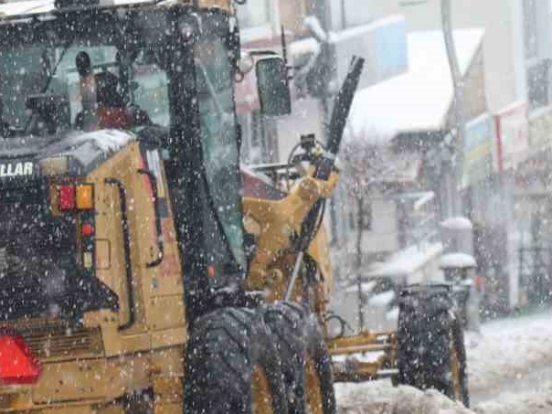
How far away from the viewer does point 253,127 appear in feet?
94.4

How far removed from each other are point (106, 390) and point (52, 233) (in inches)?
34.8

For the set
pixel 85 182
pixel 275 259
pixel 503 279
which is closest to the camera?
pixel 85 182

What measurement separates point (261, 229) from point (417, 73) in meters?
24.4

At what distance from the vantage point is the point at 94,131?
1206cm

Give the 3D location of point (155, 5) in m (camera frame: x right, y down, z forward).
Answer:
(-0.72, -1.20, 12.83)

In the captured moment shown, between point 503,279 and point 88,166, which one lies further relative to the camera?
point 503,279

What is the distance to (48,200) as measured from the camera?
11.4 meters

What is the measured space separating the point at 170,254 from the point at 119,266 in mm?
720

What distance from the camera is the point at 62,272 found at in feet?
37.5

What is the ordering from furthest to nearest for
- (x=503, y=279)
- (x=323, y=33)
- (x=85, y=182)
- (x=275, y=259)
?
(x=503, y=279) > (x=323, y=33) > (x=275, y=259) > (x=85, y=182)

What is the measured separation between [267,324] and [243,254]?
4.22 feet

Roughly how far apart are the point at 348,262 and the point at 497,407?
14.0 m

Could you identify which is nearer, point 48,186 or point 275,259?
point 48,186

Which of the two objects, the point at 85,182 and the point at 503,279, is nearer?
the point at 85,182

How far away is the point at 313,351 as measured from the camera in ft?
43.2

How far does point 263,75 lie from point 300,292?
1.83 m

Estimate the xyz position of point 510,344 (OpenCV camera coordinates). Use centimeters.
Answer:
(293, 172, 2678)

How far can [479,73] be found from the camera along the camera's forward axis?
40.1 metres

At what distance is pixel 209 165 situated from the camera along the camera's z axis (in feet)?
43.4

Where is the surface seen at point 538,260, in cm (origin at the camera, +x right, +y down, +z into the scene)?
(552, 113, 4494)

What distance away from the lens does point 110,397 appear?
11.4m

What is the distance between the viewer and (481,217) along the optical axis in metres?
44.2
